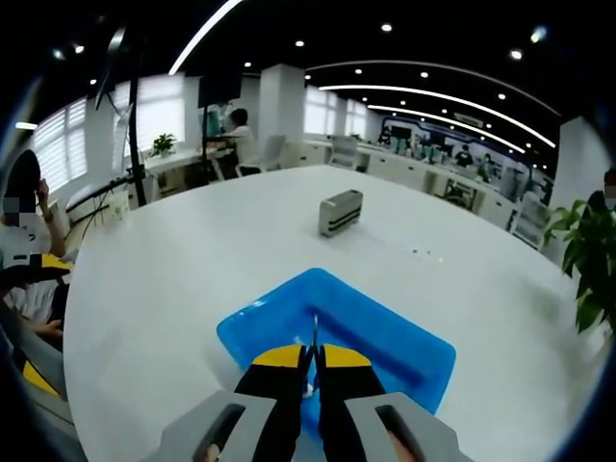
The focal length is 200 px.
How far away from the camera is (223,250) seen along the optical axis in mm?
316

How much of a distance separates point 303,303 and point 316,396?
4.02 inches

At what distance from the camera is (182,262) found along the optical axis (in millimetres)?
280

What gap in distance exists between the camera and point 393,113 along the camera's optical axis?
16.211 feet

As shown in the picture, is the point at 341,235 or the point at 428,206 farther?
the point at 428,206

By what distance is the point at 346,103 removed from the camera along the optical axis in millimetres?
5269

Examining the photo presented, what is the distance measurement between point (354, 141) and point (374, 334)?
288.7cm

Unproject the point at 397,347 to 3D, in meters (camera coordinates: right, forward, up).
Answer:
(0.082, 0.162, -0.095)

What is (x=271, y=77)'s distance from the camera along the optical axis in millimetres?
2988

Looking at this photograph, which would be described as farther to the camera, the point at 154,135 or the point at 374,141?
the point at 374,141

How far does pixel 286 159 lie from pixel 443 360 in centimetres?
396.2

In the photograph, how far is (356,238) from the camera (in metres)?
0.382

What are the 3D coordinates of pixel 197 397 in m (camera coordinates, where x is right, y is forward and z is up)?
(-0.099, 0.123, -0.132)

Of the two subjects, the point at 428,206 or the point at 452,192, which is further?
the point at 452,192

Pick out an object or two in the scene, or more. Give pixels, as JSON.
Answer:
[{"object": "tweezers", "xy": [314, 339]}]

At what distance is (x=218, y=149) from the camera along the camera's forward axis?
1945mm

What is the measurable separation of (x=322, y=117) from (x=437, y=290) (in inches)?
242.52

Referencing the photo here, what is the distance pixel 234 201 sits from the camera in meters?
0.508
